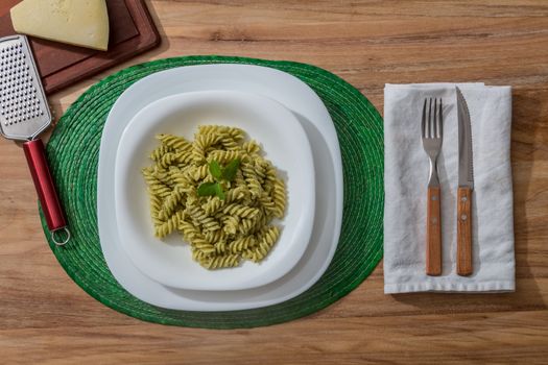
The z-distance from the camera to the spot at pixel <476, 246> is 109.5 centimetres.
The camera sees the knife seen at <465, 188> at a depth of 108.6 centimetres.
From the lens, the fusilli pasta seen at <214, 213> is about 105.8 centimetres away.
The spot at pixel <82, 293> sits 111.1 centimetres from the camera.
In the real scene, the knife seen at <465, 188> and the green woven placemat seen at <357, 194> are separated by 12.0 centimetres, point to point.
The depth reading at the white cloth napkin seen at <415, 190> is 109.9 centimetres.
